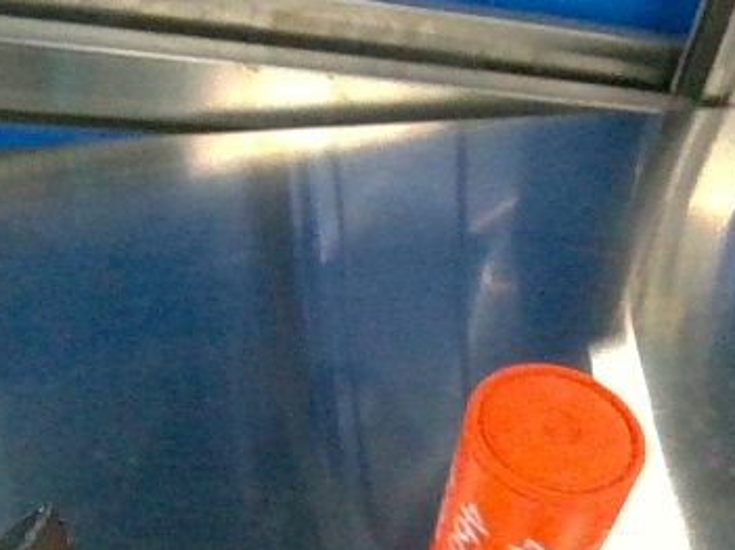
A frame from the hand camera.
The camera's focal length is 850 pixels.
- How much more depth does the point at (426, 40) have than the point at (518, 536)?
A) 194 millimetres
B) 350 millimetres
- B
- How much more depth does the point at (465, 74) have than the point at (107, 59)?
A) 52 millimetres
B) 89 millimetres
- B
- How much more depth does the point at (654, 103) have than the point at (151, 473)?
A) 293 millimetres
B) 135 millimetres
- A
